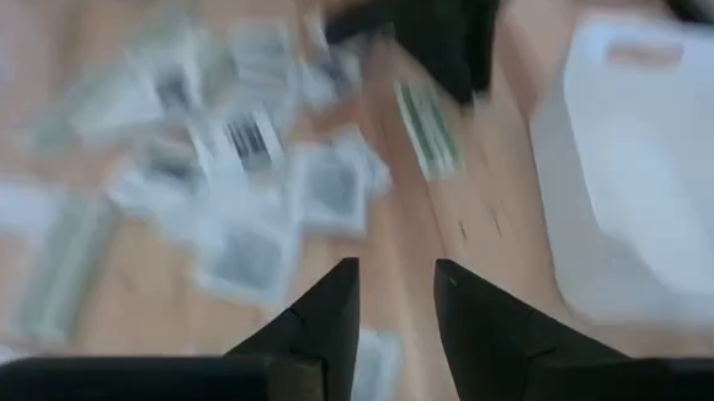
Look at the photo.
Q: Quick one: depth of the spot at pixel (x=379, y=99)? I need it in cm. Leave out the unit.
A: 31.6
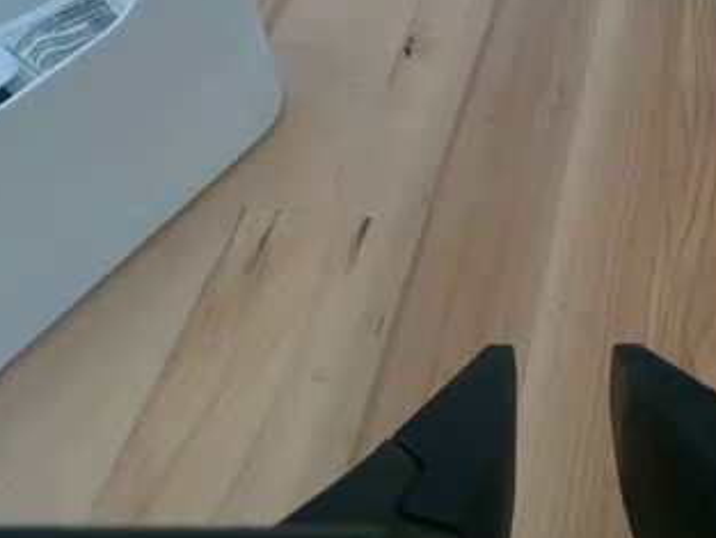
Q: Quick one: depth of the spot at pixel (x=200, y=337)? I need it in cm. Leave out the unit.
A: 19.5
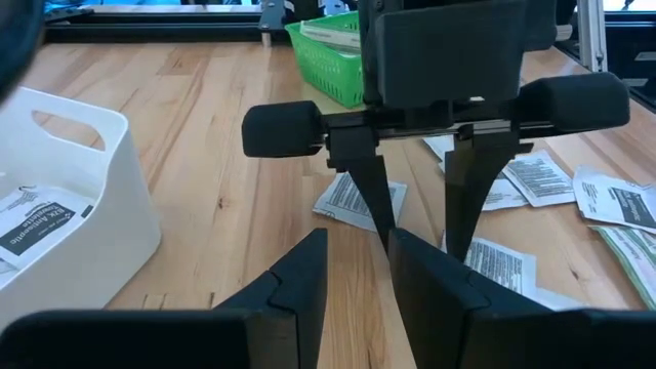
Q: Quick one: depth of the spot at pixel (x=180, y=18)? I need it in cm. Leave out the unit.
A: 49.5
